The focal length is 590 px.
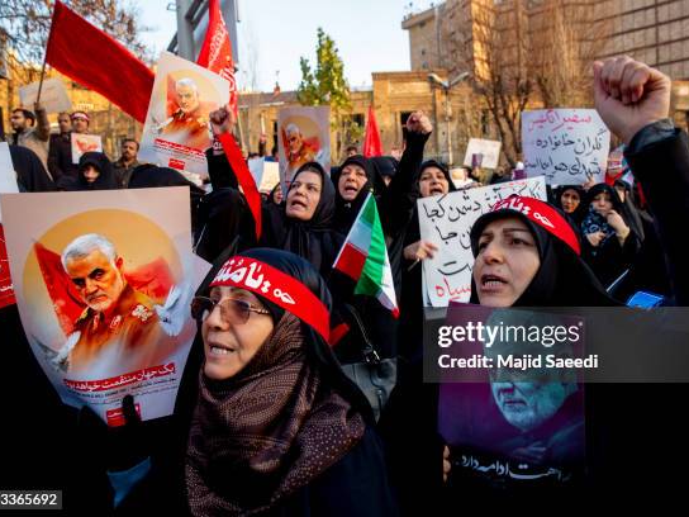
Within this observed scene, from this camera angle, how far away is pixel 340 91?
23.6m

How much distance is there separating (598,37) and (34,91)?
72.2ft

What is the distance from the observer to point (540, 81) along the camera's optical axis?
22.1 metres

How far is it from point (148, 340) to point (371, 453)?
88cm

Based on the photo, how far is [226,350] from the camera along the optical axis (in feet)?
5.95

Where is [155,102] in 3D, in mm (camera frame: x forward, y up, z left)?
(3321, 881, 1066)

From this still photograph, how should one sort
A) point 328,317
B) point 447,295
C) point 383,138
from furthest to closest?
point 383,138 > point 447,295 > point 328,317

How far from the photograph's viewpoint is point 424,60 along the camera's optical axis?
51.5m

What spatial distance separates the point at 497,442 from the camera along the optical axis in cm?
160

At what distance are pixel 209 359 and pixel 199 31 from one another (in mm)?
3758

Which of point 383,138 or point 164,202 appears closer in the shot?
point 164,202

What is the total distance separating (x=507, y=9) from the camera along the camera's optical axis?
22.5 metres

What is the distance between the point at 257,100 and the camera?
3112 cm

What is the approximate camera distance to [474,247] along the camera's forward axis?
2.09m

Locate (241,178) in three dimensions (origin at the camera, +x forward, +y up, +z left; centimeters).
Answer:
(282, 39, 49)

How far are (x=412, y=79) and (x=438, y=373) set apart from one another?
113ft

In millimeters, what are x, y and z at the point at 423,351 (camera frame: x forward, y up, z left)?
(1873, -298, -253)

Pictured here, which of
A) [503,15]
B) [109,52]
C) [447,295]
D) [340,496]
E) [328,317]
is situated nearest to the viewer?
[340,496]

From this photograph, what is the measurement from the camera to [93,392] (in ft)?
6.36

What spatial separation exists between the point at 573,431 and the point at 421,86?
113 ft

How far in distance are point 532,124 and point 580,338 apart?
4.81 meters

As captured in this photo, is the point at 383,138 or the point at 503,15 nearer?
the point at 503,15

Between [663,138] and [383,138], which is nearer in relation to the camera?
[663,138]
